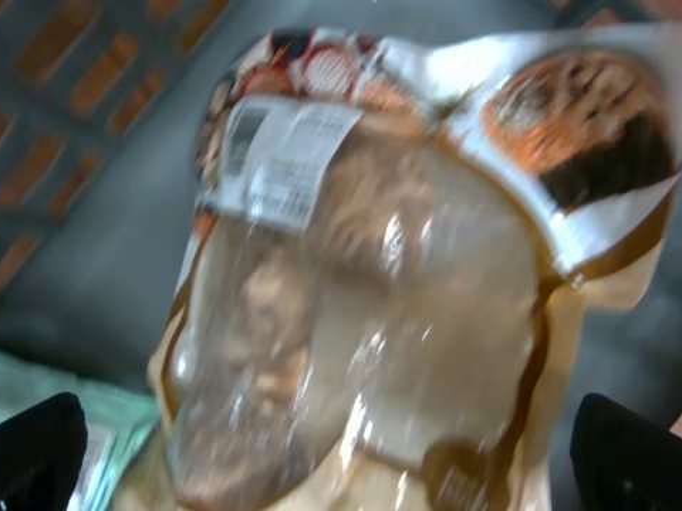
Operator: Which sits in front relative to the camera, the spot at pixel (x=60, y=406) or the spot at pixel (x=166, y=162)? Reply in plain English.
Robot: The nearer one is the spot at pixel (x=60, y=406).
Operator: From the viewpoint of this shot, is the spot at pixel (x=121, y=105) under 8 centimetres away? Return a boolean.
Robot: False
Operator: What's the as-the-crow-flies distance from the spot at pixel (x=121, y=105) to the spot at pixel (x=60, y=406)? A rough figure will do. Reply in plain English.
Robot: roughly 10 centimetres
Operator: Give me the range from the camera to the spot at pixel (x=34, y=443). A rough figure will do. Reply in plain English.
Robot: Roughly 8 centimetres.
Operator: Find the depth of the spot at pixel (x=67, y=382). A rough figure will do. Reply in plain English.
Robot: Close to 17 centimetres.
